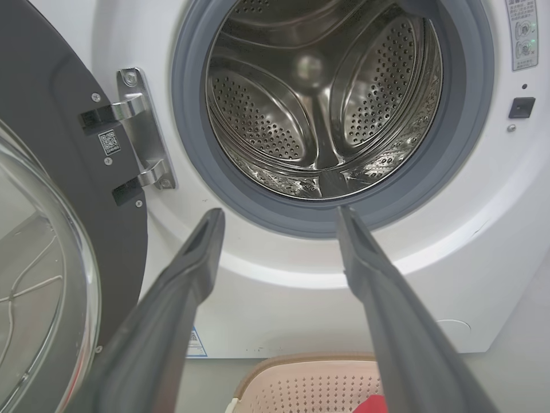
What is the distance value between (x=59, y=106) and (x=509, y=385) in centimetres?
76.4

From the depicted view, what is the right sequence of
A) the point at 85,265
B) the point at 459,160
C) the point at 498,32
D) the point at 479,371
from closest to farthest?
the point at 85,265 → the point at 498,32 → the point at 459,160 → the point at 479,371

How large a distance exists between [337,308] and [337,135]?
0.440 metres

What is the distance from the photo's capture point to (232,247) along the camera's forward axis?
0.426 m

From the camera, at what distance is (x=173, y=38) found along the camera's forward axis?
0.278m

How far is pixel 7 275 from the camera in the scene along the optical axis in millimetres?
226

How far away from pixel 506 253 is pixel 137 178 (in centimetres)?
49.1

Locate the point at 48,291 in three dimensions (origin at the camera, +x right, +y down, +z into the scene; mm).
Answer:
(-198, 75, 252)

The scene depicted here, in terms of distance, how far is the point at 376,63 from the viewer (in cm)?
62.7

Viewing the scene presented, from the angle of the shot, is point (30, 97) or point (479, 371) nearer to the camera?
point (30, 97)

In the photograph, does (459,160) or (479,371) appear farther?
(479,371)

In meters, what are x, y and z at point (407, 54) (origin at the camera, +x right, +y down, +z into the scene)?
(0.302, -0.348, 0.617)

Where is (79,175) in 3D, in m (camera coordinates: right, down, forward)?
(-0.172, -0.027, 0.251)

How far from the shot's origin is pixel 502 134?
0.305 metres

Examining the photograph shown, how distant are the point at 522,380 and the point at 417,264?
34.7 cm

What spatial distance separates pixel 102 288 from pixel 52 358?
6.9 cm

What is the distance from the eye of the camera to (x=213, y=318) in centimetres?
49.6

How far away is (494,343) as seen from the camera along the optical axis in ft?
1.795

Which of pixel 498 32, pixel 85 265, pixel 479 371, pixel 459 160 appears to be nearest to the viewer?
pixel 85 265

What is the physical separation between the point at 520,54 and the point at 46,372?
0.515m

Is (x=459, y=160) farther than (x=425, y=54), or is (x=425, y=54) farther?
(x=425, y=54)

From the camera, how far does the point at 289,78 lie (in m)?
0.645

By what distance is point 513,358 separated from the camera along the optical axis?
0.517 metres
